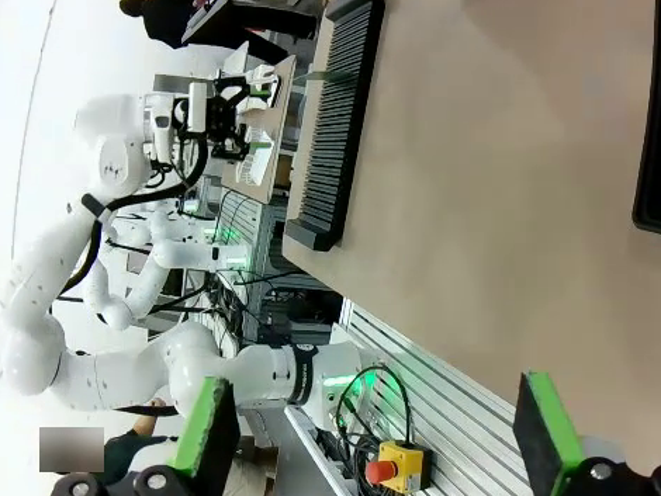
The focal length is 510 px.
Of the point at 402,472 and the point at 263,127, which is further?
the point at 263,127

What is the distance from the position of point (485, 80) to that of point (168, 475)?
546 millimetres

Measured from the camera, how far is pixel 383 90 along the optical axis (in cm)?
78.3

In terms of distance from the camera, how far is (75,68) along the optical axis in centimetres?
438.6

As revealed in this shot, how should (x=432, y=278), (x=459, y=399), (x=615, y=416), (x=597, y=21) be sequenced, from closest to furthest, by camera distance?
(x=615, y=416)
(x=597, y=21)
(x=432, y=278)
(x=459, y=399)

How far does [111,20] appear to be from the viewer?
14.418 feet

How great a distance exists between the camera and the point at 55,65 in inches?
168.78

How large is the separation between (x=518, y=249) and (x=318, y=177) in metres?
0.527

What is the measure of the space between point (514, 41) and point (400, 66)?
264 mm

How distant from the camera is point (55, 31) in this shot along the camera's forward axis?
13.718 ft

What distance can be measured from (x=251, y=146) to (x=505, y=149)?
1.801 meters

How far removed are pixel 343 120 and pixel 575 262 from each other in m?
0.548

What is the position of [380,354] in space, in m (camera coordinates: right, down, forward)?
(0.099, 0.214, 0.993)

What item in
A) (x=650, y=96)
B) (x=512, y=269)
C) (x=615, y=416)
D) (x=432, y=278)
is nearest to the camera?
(x=650, y=96)

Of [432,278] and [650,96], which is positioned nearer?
[650,96]

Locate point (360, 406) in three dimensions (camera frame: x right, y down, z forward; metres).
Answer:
(0.060, 0.327, 1.004)

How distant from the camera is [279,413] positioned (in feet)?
4.279

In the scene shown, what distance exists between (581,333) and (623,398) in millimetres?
70

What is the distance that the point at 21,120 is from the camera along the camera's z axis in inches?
168.08

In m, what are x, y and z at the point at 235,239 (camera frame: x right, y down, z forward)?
(-0.444, -0.039, 2.335)

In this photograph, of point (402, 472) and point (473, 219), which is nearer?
point (473, 219)

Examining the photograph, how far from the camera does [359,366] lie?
3.375 feet

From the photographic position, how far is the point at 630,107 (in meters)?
0.355
